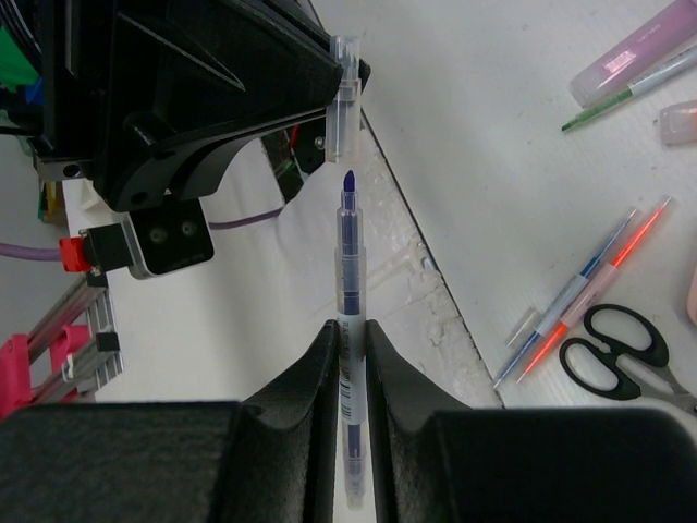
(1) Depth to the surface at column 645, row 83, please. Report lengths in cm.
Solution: 27.0 centimeters
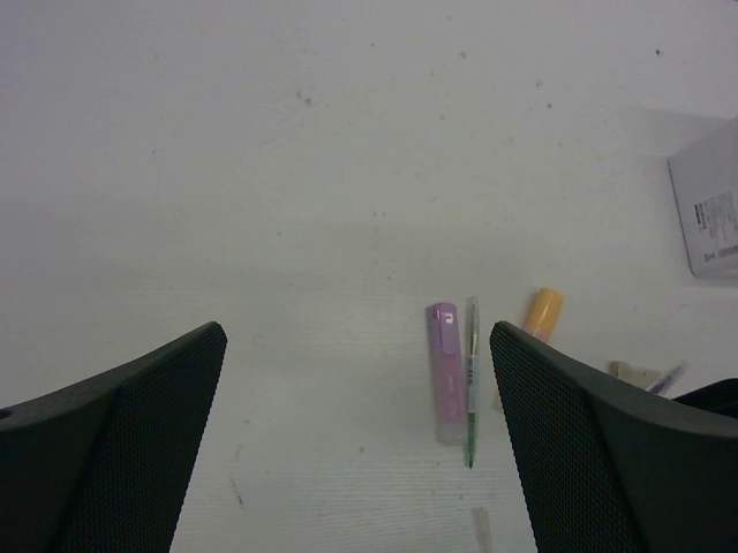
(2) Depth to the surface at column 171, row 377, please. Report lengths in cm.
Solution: 11.4 centimeters
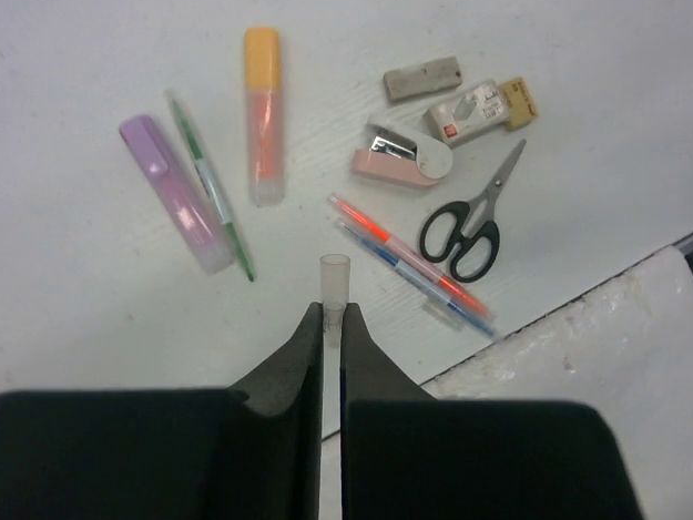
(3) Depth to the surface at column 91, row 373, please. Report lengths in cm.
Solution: 31.3 centimeters
